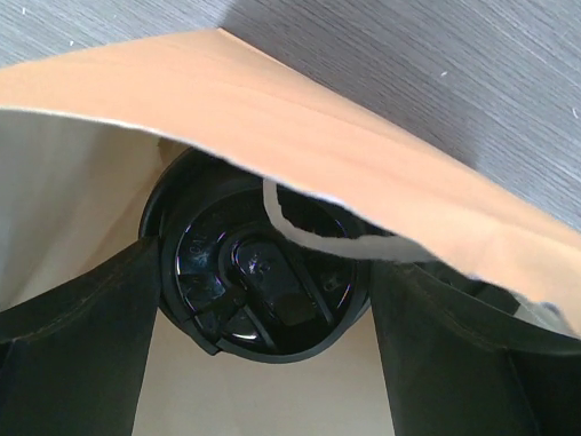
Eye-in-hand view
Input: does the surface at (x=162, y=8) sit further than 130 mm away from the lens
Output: Yes.
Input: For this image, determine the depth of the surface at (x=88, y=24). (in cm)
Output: 28.5 cm.
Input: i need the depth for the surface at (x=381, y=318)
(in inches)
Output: Depth: 5.2 in.
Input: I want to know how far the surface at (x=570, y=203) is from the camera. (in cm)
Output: Approximately 34.2 cm.
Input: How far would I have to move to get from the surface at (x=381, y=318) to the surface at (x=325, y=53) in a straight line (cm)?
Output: Just about 21.2 cm.
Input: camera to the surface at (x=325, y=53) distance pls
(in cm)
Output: Around 29.3 cm.
